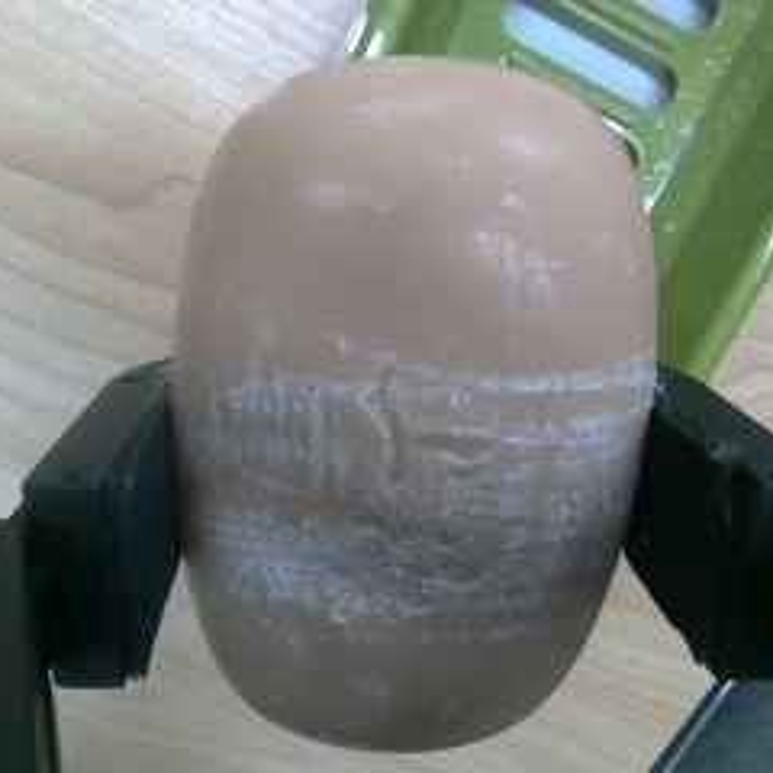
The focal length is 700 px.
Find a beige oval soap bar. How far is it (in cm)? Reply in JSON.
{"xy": [417, 362], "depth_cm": 6.8}
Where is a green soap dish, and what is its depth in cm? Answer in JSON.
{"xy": [735, 85], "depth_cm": 15.4}
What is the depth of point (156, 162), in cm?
15.6
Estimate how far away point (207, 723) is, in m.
0.200
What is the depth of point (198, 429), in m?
0.079
